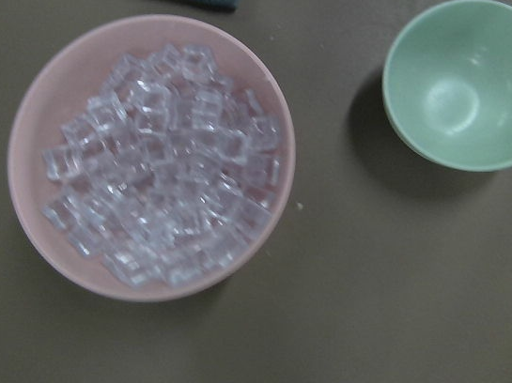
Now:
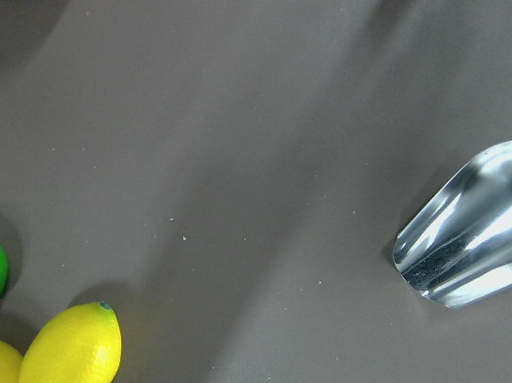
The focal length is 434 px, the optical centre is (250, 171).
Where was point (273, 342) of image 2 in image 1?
out of view
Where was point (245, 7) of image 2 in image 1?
[439, 238]
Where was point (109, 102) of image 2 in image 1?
[306, 353]
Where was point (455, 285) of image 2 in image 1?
out of view
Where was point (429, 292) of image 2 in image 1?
out of view
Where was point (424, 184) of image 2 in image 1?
out of view
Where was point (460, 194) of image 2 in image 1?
out of view
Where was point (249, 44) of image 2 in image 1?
[449, 279]
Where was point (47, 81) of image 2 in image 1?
[236, 332]
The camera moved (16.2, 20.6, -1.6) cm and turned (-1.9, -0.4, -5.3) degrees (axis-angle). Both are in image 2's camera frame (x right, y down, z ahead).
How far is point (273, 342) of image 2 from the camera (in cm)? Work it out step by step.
Same point in image 1: out of view, so can't triangulate
Depth by eye ≈ 35.8 cm
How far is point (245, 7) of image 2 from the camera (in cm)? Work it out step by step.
Same point in image 1: (439, 238)
Lens distortion: small
With the camera's turn undone = (439, 238) rotated by (1.9, 0.4, 5.3) degrees = (435, 241)
Disparity in y = 241 - 7 = 234 px
Pixels from centre = 241 - 171 = 70 px
Depth = (focal length × move down - pixels from centre × move ahead) / disparity = (434 × 20.6 - 70 × (-1.6)) / 234 = (8940.4 - (-112)) / 234 = 9052.4 / 234 = 38.7 cm
